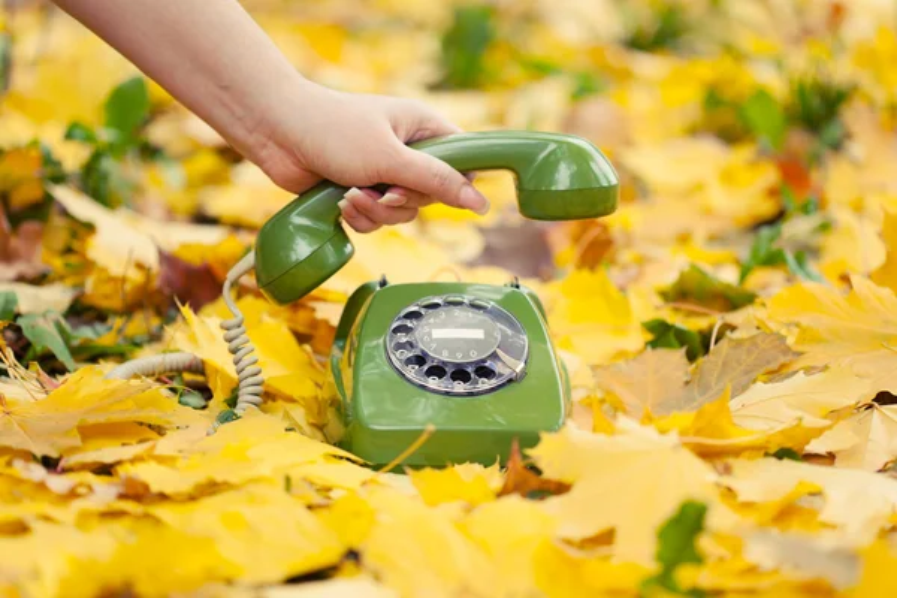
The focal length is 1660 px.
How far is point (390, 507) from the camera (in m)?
0.957
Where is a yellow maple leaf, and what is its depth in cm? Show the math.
Pixel: (235, 456)
Edges: (118, 474), (349, 453)
Span in the image = √((349 − 118)² + (474 − 453)²) = 232 px
Physical span ≈ 14.1 cm
Depth = focal length × physical span ÷ span in the image = 1660 × 14.1 ÷ 232 = 100.9 cm
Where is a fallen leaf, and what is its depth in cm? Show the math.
Pixel: (622, 485)
Edges: (543, 474), (716, 498)
Span in the image = √((716 − 543)² + (498 − 474)²) = 175 px
Physical span ≈ 10.1 cm
Depth = focal length × physical span ÷ span in the image = 1660 × 10.1 ÷ 175 = 95.8 cm
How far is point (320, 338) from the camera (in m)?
1.272
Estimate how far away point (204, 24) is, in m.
1.153
